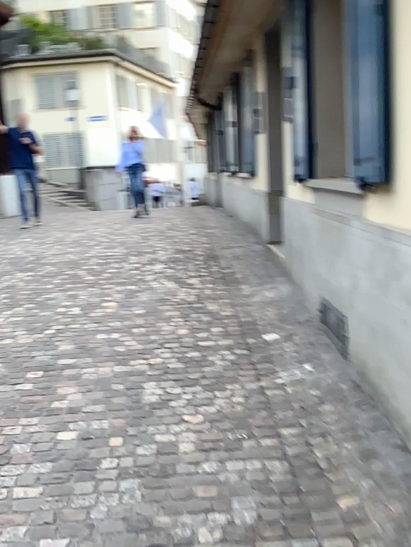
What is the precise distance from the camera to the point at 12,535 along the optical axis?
2.60 m

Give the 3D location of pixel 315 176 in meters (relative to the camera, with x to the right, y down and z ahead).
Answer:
(0.66, -0.59, 4.71)

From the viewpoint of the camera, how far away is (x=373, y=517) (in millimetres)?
2550

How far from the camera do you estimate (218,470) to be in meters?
3.01

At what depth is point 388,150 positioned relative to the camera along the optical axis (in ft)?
9.91

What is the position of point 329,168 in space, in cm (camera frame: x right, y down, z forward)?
(69, -58, 434)

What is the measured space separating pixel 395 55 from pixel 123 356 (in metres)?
2.40

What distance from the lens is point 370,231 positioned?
3364mm

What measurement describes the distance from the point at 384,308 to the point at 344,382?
813 mm

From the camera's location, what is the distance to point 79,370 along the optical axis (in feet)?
14.1

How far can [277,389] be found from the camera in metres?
3.86

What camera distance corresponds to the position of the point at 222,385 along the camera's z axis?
396 cm

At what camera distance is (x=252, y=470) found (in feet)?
9.82

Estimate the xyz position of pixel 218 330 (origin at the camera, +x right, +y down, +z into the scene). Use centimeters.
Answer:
(9, 37, 497)
